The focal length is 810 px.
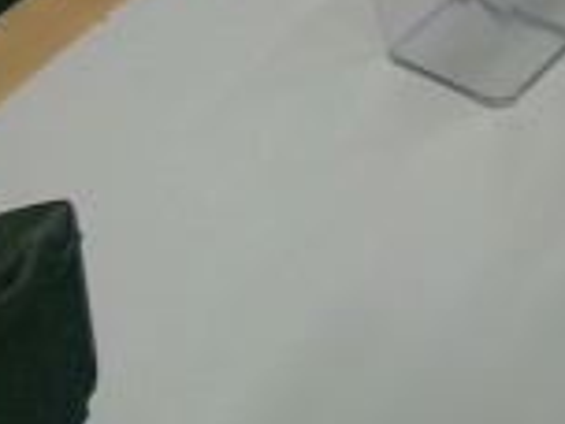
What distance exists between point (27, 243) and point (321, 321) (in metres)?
0.166

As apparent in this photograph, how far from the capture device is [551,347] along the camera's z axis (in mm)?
214

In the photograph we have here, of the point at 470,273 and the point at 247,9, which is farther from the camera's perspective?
the point at 247,9

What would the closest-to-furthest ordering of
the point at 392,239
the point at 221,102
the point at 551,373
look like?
the point at 551,373, the point at 392,239, the point at 221,102

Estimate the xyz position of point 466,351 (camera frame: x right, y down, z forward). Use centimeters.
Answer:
(5.2, 3.9, 22.2)

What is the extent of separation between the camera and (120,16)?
1.292 ft

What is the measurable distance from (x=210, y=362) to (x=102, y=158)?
116mm

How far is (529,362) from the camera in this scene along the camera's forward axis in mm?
213

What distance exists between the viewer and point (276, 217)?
0.279 m

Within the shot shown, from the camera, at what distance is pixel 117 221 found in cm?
30.3

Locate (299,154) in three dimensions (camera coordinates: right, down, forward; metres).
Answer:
(0.007, -0.020, 0.297)

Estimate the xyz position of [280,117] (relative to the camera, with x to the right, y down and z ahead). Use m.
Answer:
(0.000, -0.035, 0.313)

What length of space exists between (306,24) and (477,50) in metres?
0.089

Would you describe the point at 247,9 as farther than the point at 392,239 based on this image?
Yes

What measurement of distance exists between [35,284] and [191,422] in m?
0.161

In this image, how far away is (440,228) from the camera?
253 mm

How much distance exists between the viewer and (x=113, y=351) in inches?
10.38

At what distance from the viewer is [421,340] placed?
22.9cm

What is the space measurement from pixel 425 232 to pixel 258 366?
0.067 meters

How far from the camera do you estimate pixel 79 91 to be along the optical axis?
36.4 cm

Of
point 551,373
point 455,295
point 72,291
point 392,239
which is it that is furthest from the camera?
point 392,239

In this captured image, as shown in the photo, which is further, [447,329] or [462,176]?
[462,176]

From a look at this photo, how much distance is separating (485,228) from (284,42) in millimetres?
135
